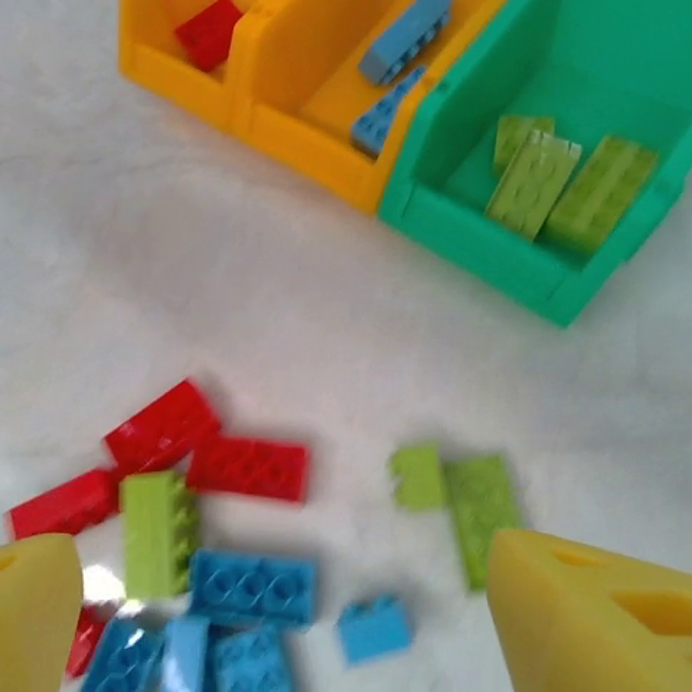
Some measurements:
<question>If the goal is to get the lime green brick at (159, 505) nearer the photo's vertical midline, should I tap its right or left side?</question>
<answer>left</answer>
<question>If the lime green brick at (159, 505) is the target, which direction of camera turn would correct the aim, right or left?</question>
<answer>left</answer>
<question>The blue brick at (237, 590) would vanish from the frame earliest under a pan in which direction, left or right?</question>
<answer>right</answer>
